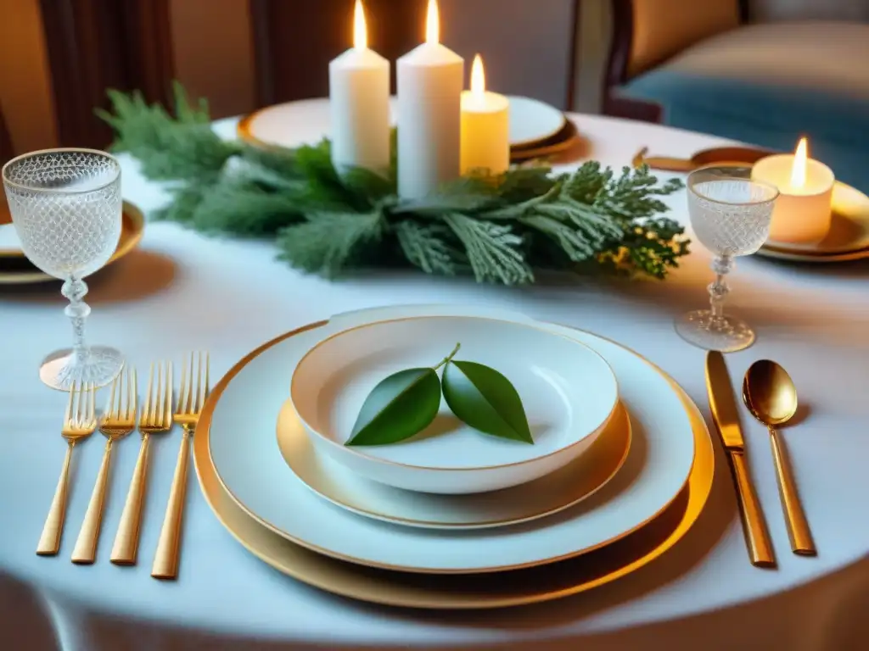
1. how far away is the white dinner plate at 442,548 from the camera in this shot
It's 85.0 cm away.
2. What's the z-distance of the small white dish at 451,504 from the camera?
Looks like 88.2 cm.
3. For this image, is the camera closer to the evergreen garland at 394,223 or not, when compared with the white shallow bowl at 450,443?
no
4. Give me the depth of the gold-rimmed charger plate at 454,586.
Somewhere near 83.9 cm.
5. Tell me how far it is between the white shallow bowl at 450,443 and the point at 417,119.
roughly 40.9 cm
